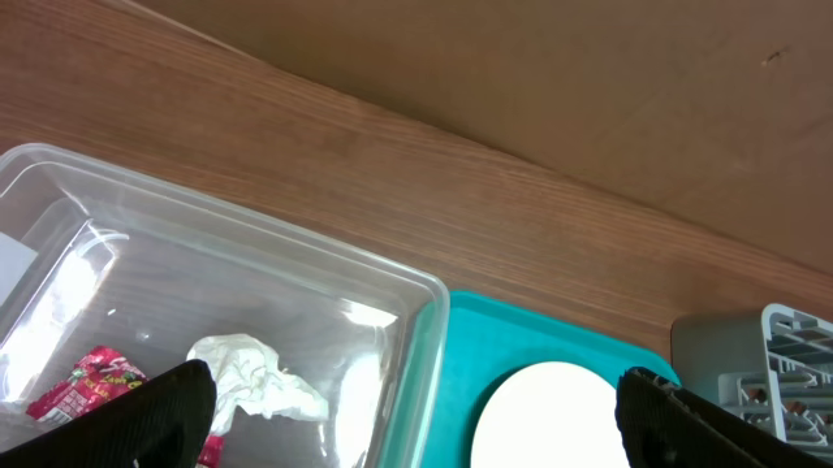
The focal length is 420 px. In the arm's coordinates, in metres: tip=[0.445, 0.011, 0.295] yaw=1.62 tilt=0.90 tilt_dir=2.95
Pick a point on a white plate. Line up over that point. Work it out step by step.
White plate: at (548, 417)
Spot straight below the gripper: (316, 407)
Offset right in the picture ≈ 0.225 m
Offset up in the picture ≈ -0.007 m
Picture right, in the arm's axes = (cos(yaw), sin(yaw)) = (cos(1.62), sin(1.62)) = (-0.049, 0.999)
Picture up, in the arm's axes = (-sin(yaw), cos(yaw)) = (-0.999, -0.049)
Move = offset right · picture right + offset up · picture up = 0.225 · (-0.049, 0.999) + (-0.007) · (-0.999, -0.049) = (-0.004, 0.225) m
Goal = tip + move = (0.445, 0.011) + (-0.004, 0.225) = (0.441, 0.236) m
Length of the move = √((-0.004)² + 0.225²) = 0.225 m
Lined up already (within 0.02 m)? 0.225 ≥ 0.02, so no
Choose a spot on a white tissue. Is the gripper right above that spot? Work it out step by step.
White tissue: at (255, 388)
Spot straight below the gripper: (316, 407)
Offset right in the picture ≈ -0.047 m
Offset up in the picture ≈ 0.012 m
Picture right, in the arm's axes = (cos(yaw), sin(yaw)) = (cos(1.62), sin(1.62)) = (-0.049, 0.999)
Picture up, in the arm's axes = (-sin(yaw), cos(yaw)) = (-0.999, -0.049)
Move = offset right · picture right + offset up · picture up = -0.047 · (-0.049, 0.999) + 0.012 · (-0.999, -0.049) = (-0.010, -0.048) m
Goal = tip + move = (0.445, 0.011) + (-0.010, -0.048) = (0.435, -0.037) m
Length of the move = √((-0.010)² + (-0.048)²) = 0.049 m
Lined up (within 0.02 m)? 0.049 ≥ 0.02, so no
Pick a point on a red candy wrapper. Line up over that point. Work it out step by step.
Red candy wrapper: at (106, 376)
Spot straight below the gripper: (316, 407)
Offset right in the picture ≈ -0.153 m
Offset up in the picture ≈ 0.018 m
Picture right, in the arm's axes = (cos(yaw), sin(yaw)) = (cos(1.62), sin(1.62)) = (-0.049, 0.999)
Picture up, in the arm's axes = (-sin(yaw), cos(yaw)) = (-0.999, -0.049)
Move = offset right · picture right + offset up · picture up = -0.153 · (-0.049, 0.999) + 0.018 · (-0.999, -0.049) = (-0.010, -0.154) m
Goal = tip + move = (0.445, 0.011) + (-0.010, -0.154) = (0.435, -0.143) m
Length of the move = √((-0.010)² + (-0.154)²) = 0.154 m
Lined up already (within 0.02 m)? 0.154 ≥ 0.02, so no
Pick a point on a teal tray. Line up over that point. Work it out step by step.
Teal tray: at (504, 338)
Spot straight below the gripper: (316, 407)
Offset right in the picture ≈ 0.183 m
Offset up in the picture ≈ 0.067 m
Picture right, in the arm's axes = (cos(yaw), sin(yaw)) = (cos(1.62), sin(1.62)) = (-0.049, 0.999)
Picture up, in the arm's axes = (-sin(yaw), cos(yaw)) = (-0.999, -0.049)
Move = offset right · picture right + offset up · picture up = 0.183 · (-0.049, 0.999) + 0.067 · (-0.999, -0.049) = (-0.076, 0.180) m
Goal = tip + move = (0.445, 0.011) + (-0.076, 0.180) = (0.369, 0.191) m
Length of the move = √((-0.076)² + 0.180²) = 0.195 m
Lined up already (within 0.02 m)? 0.195 ≥ 0.02, so no
